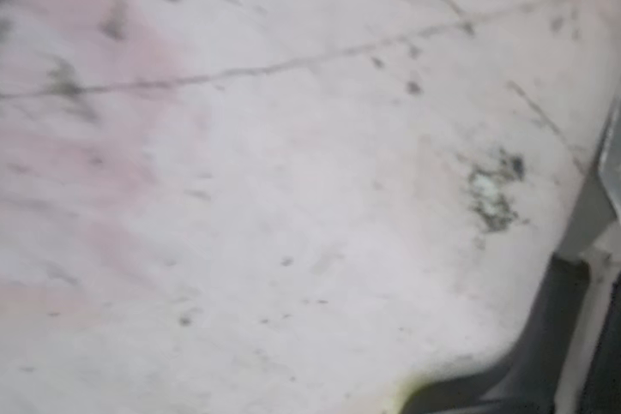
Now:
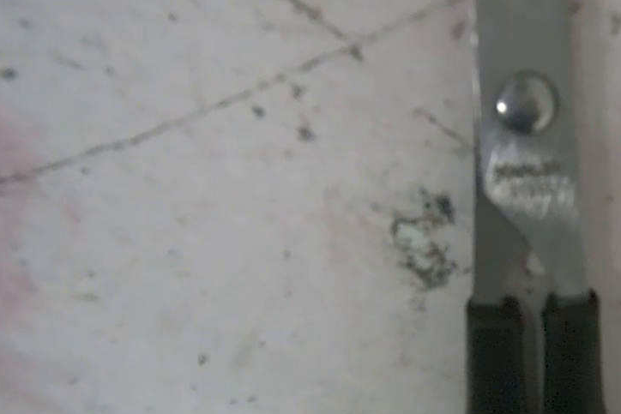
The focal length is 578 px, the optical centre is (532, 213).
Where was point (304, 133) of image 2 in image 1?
[413, 87]
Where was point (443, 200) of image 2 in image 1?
[517, 160]
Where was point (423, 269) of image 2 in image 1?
[489, 215]
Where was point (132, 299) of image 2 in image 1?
[237, 202]
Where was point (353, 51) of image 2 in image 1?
[467, 26]
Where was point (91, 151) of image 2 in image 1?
[228, 72]
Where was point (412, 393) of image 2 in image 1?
[459, 317]
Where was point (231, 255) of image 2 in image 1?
[329, 178]
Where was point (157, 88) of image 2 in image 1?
[296, 30]
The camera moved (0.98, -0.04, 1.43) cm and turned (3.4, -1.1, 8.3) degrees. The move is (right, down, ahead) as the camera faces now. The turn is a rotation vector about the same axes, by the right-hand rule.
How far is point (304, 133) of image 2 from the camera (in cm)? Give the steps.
Same point in image 1: (413, 87)
Lens distortion: small, but non-square pixels can throw off triangulation
Depth ≈ 6.9 cm
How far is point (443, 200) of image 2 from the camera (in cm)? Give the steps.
Same point in image 1: (517, 160)
Lens distortion: small
Without the rotation = (517, 160) rotated by (-3.4, 1.1, -8.3) degrees = (523, 196)
Disparity in x = 523 - 443 = 80 px
Pixels from centre = 523 - 532 = -9 px
Depth = (focal length × move right - pixels from centre × move ahead) / disparity = (578 × 0.98 - (-9) × 1.43) / 80 = (566.44 - (-12.87)) / 80 = 579.31 / 80 = 7.2 cm
